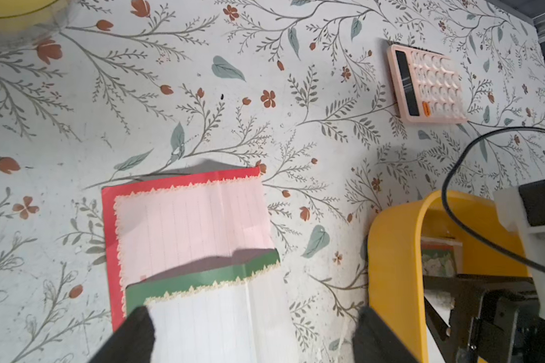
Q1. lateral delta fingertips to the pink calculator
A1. 209 mm right

